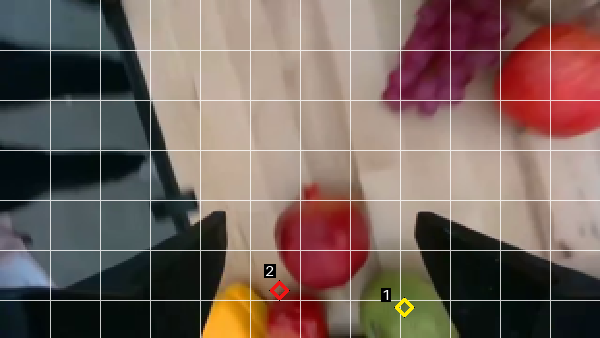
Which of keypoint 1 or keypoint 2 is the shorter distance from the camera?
keypoint 1
